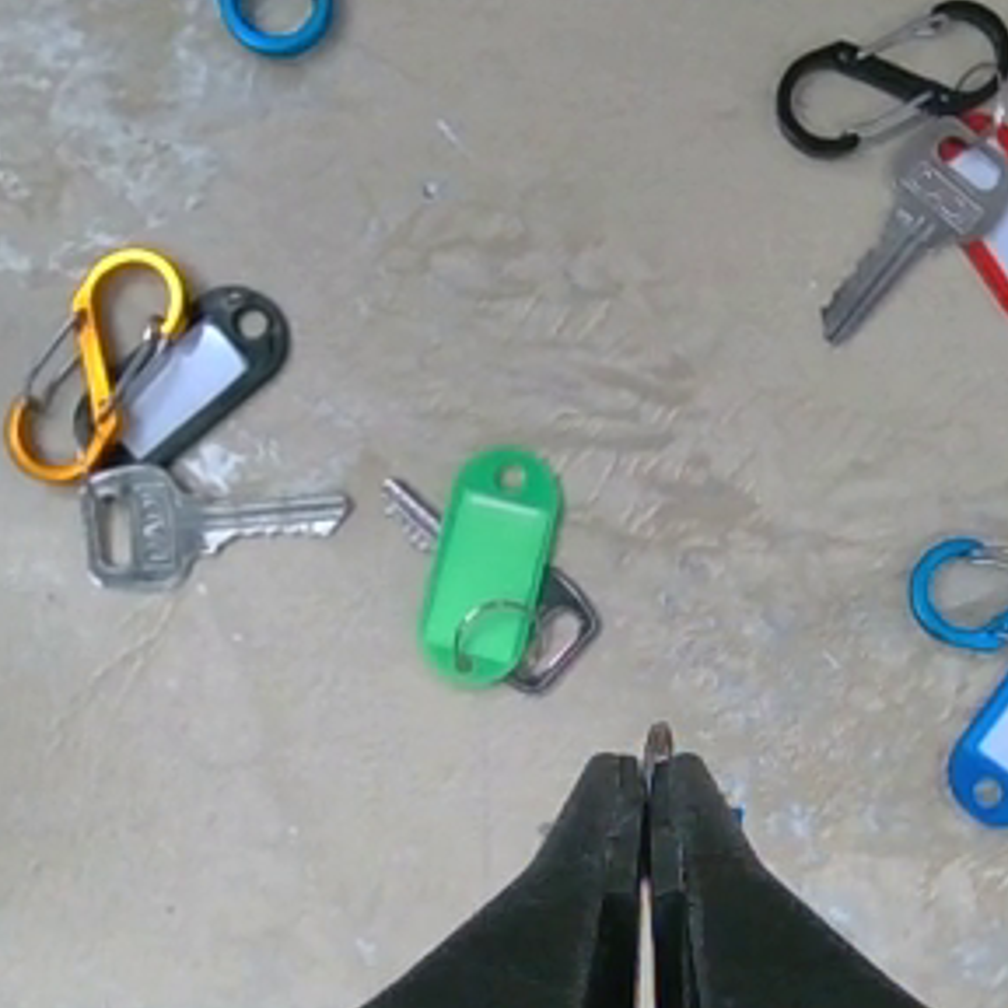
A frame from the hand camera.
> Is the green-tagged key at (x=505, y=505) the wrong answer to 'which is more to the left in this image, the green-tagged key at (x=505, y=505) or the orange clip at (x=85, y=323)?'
yes
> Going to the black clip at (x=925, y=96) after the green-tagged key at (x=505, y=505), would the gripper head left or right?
right
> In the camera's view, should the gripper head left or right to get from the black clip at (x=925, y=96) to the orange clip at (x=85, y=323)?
left
